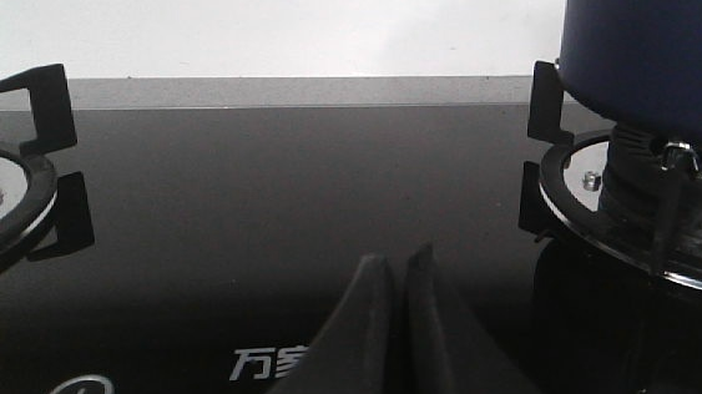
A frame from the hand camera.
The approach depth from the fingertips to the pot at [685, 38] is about 14.2 cm.
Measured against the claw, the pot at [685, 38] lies right.
